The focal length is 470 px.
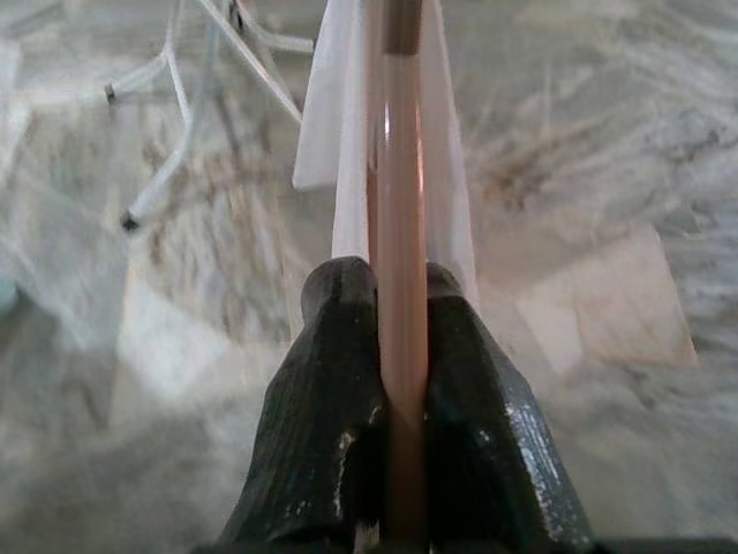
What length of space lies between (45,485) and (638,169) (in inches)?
54.76

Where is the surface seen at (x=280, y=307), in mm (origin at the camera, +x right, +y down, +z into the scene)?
(-170, 68, 914)

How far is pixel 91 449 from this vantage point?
0.80 metres

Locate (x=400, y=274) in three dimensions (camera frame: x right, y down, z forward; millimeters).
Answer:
(4, 0, 63)

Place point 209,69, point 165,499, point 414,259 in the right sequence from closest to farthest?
point 414,259 → point 165,499 → point 209,69

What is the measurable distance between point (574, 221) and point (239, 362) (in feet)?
2.51

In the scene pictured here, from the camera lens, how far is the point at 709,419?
32.25 inches

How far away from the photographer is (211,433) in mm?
797

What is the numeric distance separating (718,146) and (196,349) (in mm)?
1342

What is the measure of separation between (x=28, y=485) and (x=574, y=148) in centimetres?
133.8

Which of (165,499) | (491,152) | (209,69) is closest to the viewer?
(165,499)

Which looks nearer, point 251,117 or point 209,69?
point 209,69

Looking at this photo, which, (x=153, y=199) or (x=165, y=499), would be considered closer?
(x=165, y=499)

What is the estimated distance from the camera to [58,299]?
92.5 cm

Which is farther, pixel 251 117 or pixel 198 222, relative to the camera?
pixel 251 117

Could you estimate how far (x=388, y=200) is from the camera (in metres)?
0.07

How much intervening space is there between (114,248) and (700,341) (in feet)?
3.86

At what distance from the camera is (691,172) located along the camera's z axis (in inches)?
45.21

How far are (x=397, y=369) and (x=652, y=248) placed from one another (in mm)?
1120

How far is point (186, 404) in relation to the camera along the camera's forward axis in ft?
2.69

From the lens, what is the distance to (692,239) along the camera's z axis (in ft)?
3.36

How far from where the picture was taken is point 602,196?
108.7cm

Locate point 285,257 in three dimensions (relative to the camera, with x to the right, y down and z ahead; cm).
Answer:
(-17.2, -3.0, 97.9)
